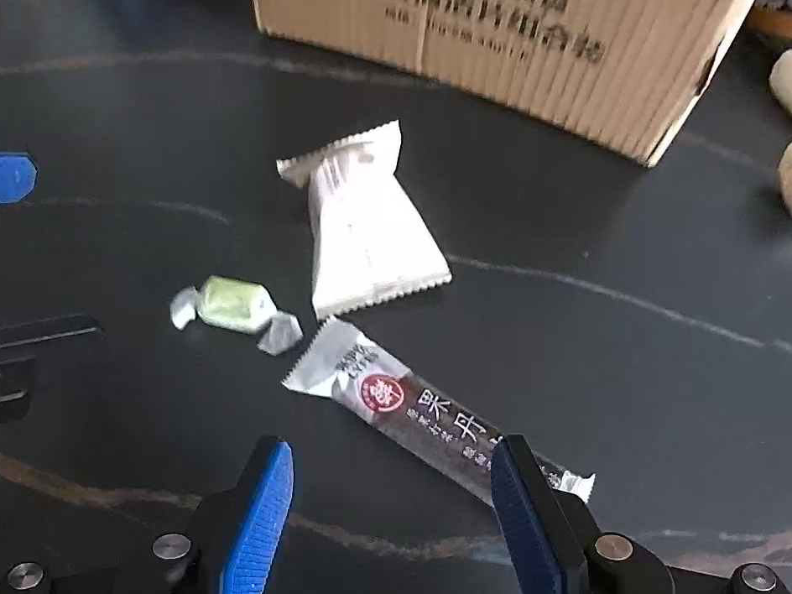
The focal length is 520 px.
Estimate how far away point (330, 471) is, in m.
0.17
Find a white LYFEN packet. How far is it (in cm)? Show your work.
Location: (376, 251)
Edges: (332, 143), (385, 301)
Apparent size = sqrt((385 - 332)^2 + (301 - 143)^2) = 167 px
True size ≈ 6.5 cm
Depth = focal length * true size / apparent size = 520 * 6.5 / 167 = 20.2 cm
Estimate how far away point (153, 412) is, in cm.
17.1
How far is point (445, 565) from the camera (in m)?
0.15
